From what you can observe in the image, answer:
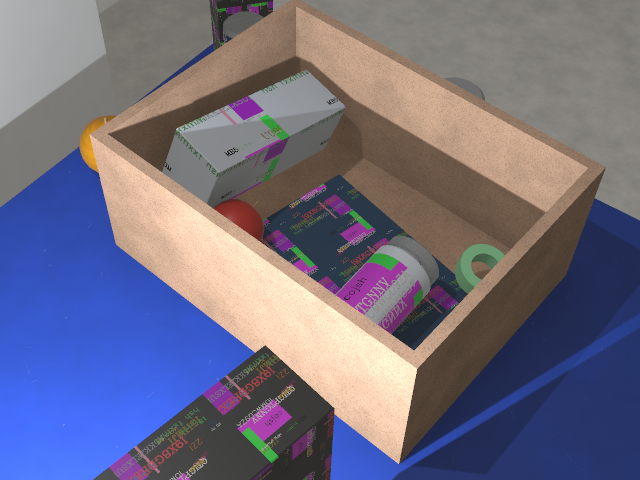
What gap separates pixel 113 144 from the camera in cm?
88.7

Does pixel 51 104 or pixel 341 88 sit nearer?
pixel 341 88

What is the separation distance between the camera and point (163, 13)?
7.592ft

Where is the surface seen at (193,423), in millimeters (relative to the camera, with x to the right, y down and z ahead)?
(-72, 105, 524)

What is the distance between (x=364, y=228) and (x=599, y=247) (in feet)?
0.881

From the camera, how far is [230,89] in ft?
3.341

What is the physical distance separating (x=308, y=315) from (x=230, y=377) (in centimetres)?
26.8

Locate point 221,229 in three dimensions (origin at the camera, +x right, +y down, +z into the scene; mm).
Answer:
(-88, -9, 823)

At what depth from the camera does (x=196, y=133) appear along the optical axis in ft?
3.062

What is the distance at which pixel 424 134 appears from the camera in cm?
101.3

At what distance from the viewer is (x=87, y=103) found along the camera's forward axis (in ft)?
5.229

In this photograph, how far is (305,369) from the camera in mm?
880

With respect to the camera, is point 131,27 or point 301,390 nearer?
point 301,390

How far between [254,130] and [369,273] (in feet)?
0.670

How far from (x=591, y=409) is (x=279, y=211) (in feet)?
1.278

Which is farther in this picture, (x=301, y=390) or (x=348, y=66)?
(x=348, y=66)

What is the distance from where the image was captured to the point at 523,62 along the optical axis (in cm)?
221.9
